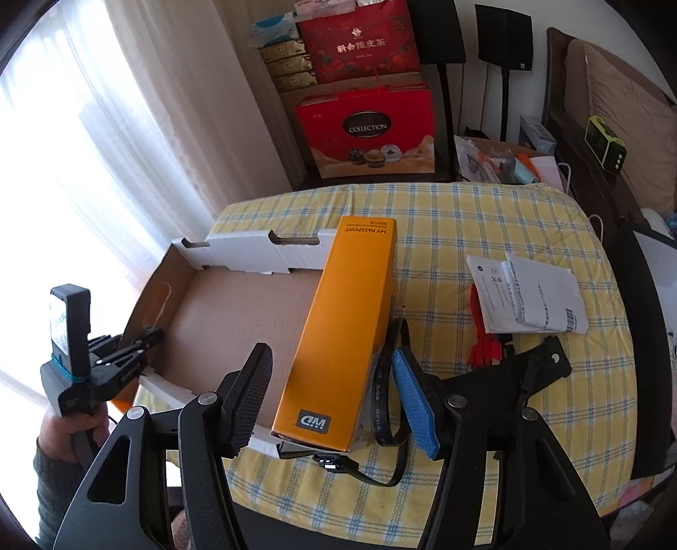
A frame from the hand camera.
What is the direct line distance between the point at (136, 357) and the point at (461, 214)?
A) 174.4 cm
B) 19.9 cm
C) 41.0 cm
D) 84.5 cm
C)
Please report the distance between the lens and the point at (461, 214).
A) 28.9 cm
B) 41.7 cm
A)
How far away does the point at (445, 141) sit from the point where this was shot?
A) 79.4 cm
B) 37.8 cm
A)
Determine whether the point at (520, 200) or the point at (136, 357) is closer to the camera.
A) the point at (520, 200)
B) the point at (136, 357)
B)
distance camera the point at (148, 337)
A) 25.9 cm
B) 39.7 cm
A)
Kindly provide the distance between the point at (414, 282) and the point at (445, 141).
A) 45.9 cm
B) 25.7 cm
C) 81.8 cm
C)
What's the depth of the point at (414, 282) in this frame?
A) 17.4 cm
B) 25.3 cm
B)
